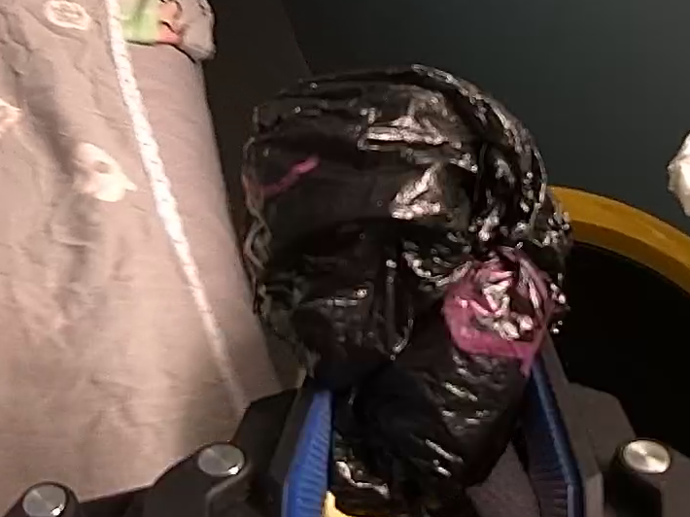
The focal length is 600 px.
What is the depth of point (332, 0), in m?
1.162
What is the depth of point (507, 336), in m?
0.098
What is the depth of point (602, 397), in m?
0.092
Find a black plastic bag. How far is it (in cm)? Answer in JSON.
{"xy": [410, 233], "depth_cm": 8.9}
